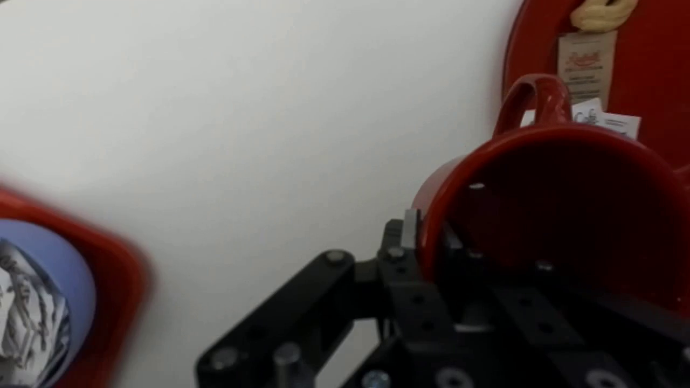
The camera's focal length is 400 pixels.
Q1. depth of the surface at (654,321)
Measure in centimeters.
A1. 9.1 cm, roughly.

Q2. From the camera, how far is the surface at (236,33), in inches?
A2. Looks like 12.7 in.

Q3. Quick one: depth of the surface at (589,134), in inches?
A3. The depth is 5.1 in.

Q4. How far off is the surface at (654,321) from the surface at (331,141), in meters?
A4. About 0.273 m.

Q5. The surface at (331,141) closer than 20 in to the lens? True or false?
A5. True.

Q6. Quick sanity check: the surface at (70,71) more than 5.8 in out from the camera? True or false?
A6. True.

